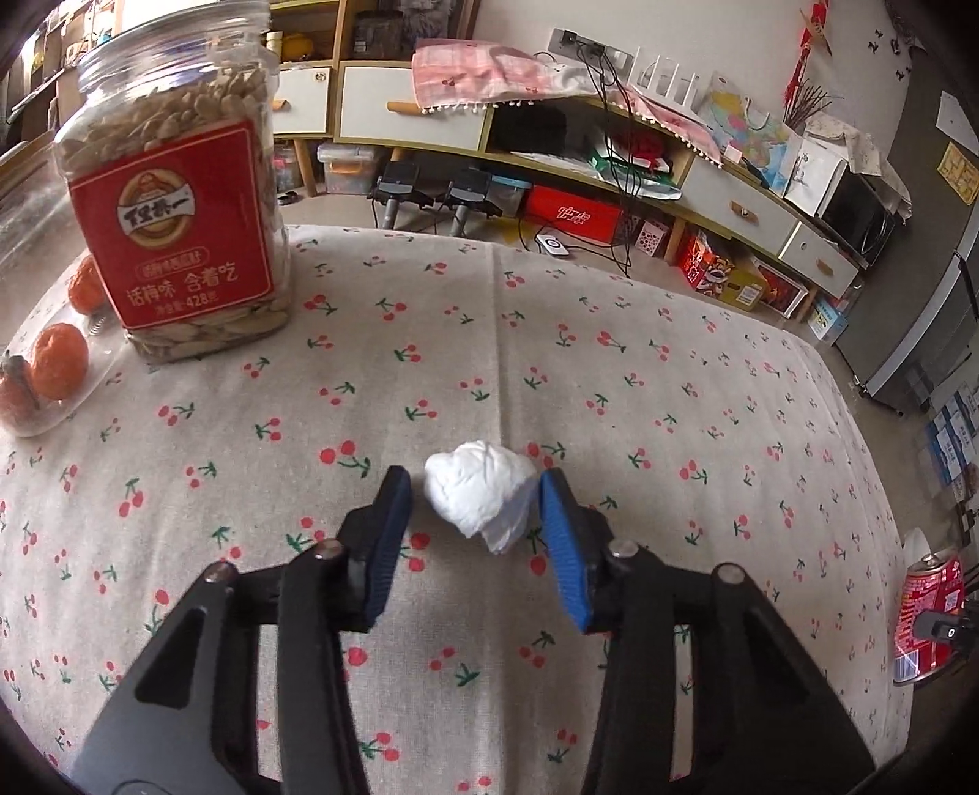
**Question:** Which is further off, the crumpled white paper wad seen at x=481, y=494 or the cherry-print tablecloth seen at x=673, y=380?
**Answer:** The cherry-print tablecloth.

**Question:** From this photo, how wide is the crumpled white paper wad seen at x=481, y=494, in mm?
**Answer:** About 38 mm.

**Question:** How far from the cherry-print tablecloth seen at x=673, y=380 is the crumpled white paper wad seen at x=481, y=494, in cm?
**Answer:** About 14.3 cm.

